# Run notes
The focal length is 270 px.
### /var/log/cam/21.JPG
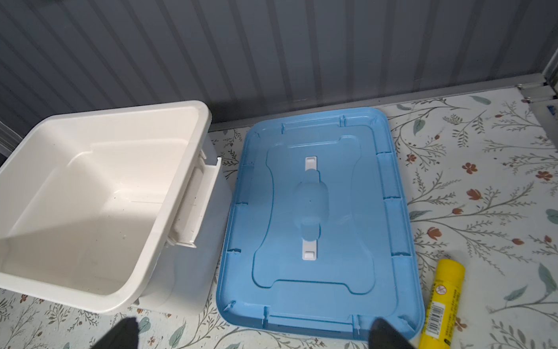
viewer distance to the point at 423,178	0.395m
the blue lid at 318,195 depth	0.408m
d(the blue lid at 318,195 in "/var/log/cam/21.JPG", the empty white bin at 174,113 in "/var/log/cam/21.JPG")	0.232m
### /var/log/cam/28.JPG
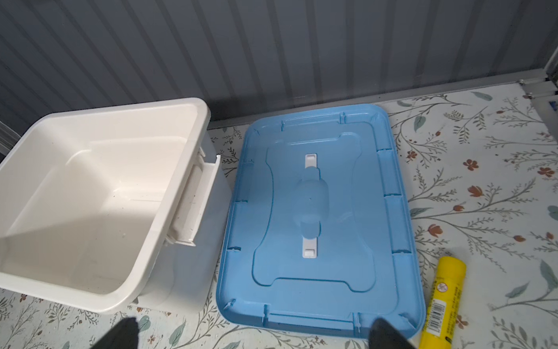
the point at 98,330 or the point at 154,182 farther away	The point at 154,182
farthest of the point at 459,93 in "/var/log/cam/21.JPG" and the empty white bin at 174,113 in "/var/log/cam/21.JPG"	The point at 459,93 in "/var/log/cam/21.JPG"
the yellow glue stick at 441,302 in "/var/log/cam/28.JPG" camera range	0.283m
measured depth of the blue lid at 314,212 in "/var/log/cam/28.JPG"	0.389m
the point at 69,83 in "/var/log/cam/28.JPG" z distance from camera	0.532m
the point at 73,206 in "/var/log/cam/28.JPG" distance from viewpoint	0.438m
